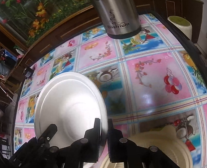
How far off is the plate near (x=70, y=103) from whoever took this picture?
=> ~18.2 cm
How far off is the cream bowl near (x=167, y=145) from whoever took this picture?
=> ~9.8 cm
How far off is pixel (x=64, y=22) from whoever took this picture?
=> ~89.3 cm
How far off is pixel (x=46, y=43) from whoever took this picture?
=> ~107.7 cm
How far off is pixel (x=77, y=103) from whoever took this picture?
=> ~17.9 cm
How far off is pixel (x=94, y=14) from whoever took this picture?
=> ~87.5 cm
